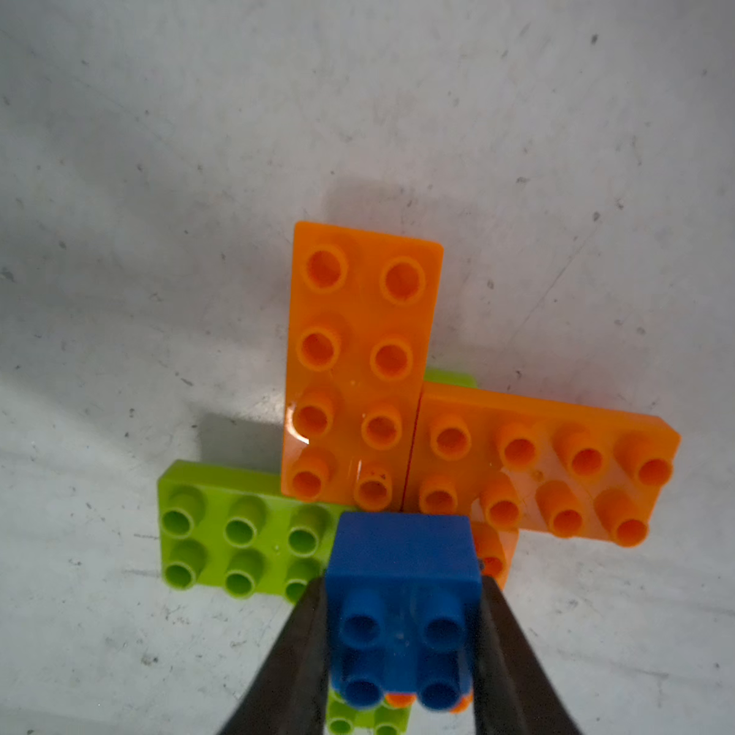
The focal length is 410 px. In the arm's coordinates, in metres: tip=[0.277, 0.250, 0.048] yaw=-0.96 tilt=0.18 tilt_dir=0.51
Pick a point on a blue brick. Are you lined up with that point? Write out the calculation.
Blue brick: at (402, 552)
Where the gripper would land: (410, 602)
Gap right in the image ≈ -0.002 m
Gap up in the image ≈ 0.016 m
Image right, in the arm's axes = (cos(yaw), sin(yaw)) = (cos(-0.96), sin(-0.96)) = (0.574, -0.819)
Image up, in the arm's axes = (-sin(yaw), cos(yaw)) = (0.819, 0.574)
Move = gap right × image right + gap up × image up = -0.002 × (0.574, -0.819) + 0.016 × (0.819, 0.574) = (0.012, 0.011) m
Target = tip + move = (0.277, 0.250) + (0.012, 0.011) = (0.289, 0.261) m
Distance to move = √(0.012² + 0.011²) = 0.016 m
Lined up (within 0.02 m)? 0.016 < 0.02, so yes
